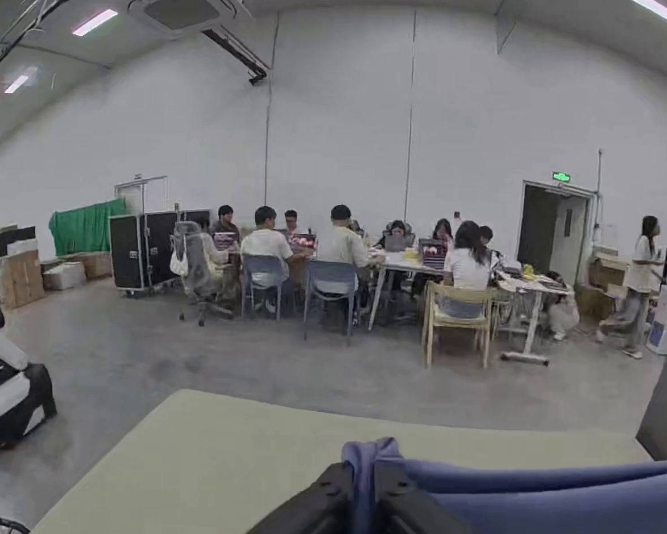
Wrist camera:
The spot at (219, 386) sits 7.1 feet from the camera.
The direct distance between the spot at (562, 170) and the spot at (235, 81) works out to 20.8 feet.
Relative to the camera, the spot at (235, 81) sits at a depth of 18.8 feet.
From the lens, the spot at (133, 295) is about 15.5 feet away.
